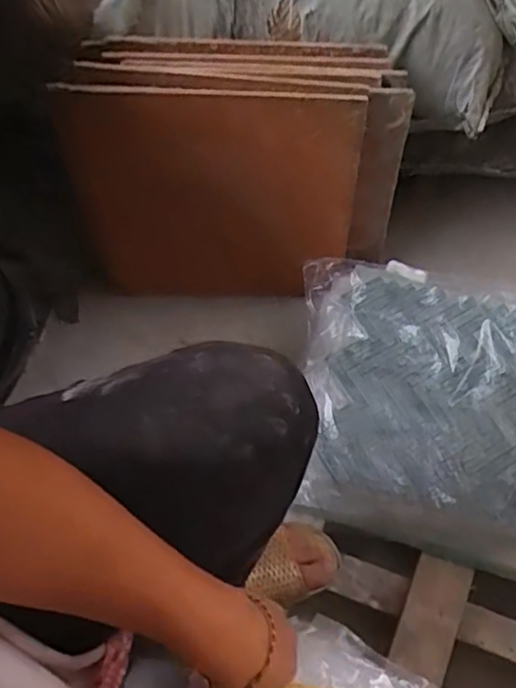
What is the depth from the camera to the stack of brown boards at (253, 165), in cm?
76.7
